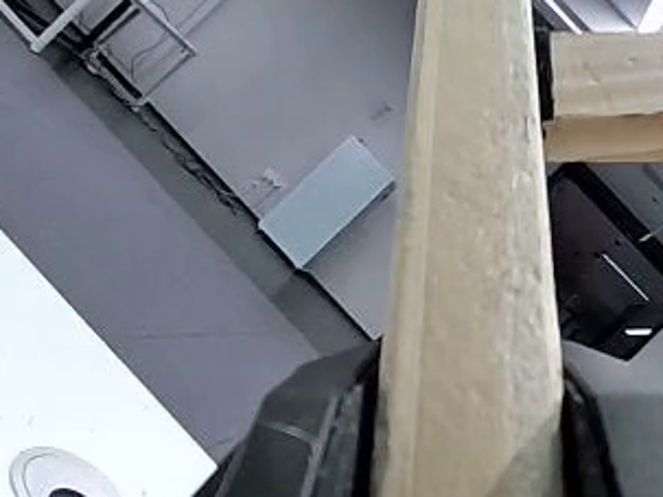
Please tell me the depth of pixel column 49, row 393 as seen from the camera. [cm] Reply in plain English. From the viewpoint of this photo, pixel column 49, row 393 is 39.2 centimetres away.
Between pixel column 397, row 432 and pixel column 1, row 438, which is nearer the lens? Reply in plain English. Between pixel column 1, row 438 and pixel column 397, row 432, the lens is nearest to pixel column 397, row 432.
Can you measure pixel column 149, row 443 to pixel column 1, row 438? [cm] Reply in plain English. As the crow flies, pixel column 149, row 443 to pixel column 1, row 438 is 10.4 centimetres.
I need the actual distance from pixel column 484, row 347 to pixel column 412, row 303, not the on-screen one. [cm] Reply in plain English. Pixel column 484, row 347 and pixel column 412, row 303 sit about 1.1 centimetres from each other.
In this photo, does pixel column 484, row 347 lie less than 3.7 centimetres from the point the shot was taken from? Answer yes or no. no
I'd like the distance from the camera to pixel column 524, row 410. [cm] Reply in plain English. Seen from the camera, pixel column 524, row 410 lies at a depth of 7.1 centimetres.
